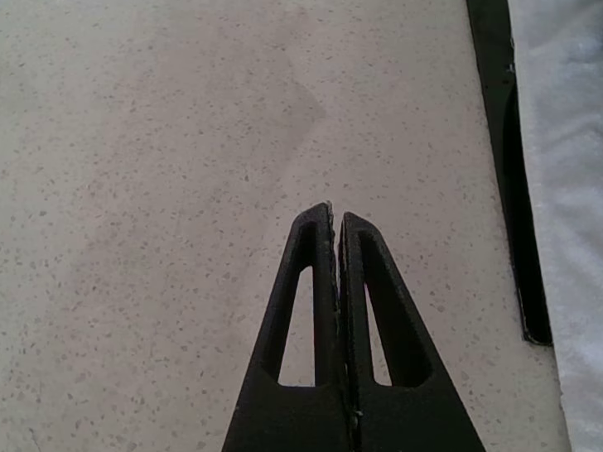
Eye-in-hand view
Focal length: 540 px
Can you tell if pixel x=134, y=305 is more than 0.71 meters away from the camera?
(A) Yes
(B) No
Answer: (B)
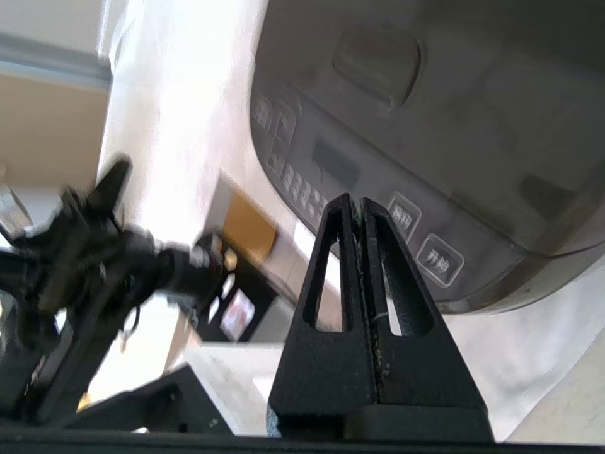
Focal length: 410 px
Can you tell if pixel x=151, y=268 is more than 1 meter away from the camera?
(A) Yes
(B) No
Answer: (B)
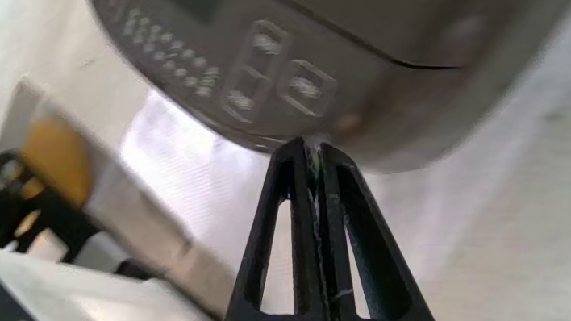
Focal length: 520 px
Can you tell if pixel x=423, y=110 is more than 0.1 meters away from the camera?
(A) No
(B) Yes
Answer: (B)
